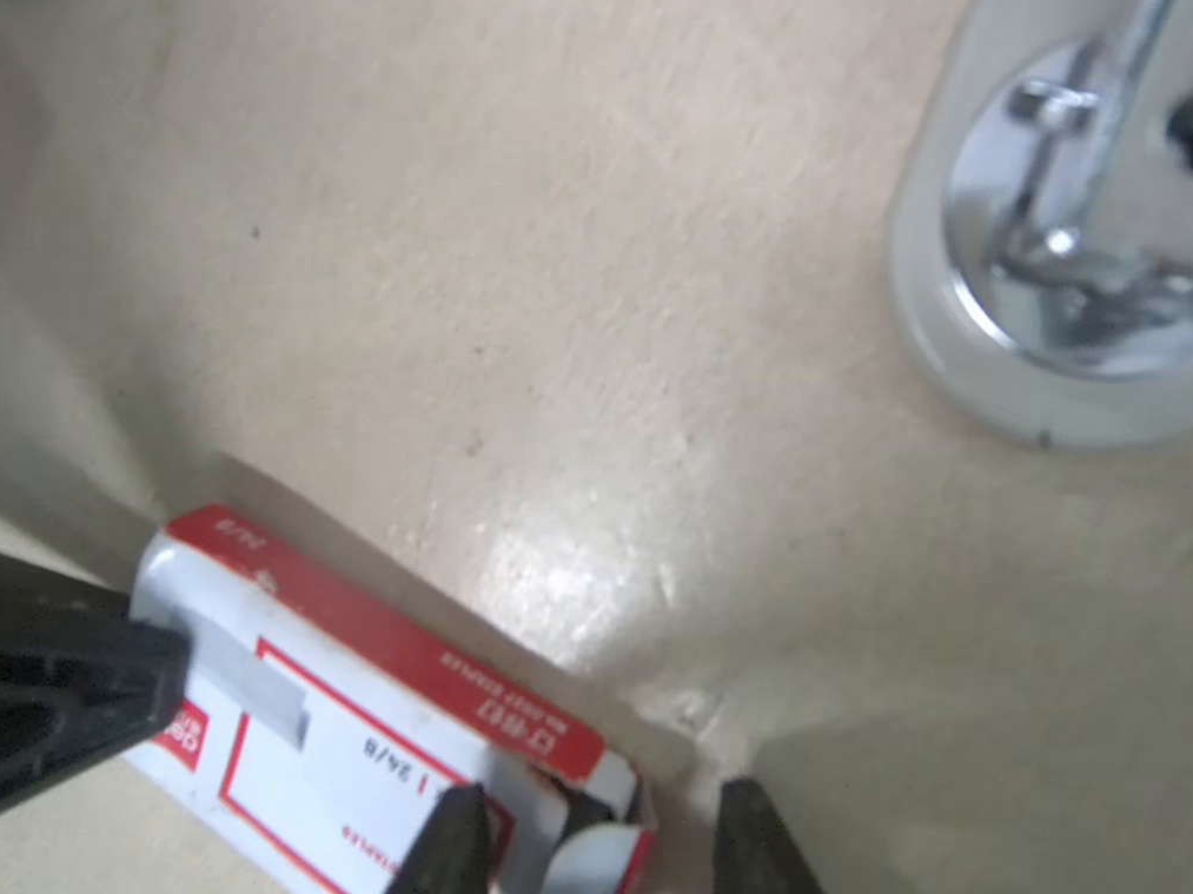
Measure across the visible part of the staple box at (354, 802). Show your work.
Real size ≈ 4.3 cm
Edge pixels: (283, 887), (476, 658)
Size in the image = √((476 - 283)² + (887 - 658)²) = 299 px
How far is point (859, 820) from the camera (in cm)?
9.3
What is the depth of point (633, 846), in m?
0.098
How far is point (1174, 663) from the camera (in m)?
0.079
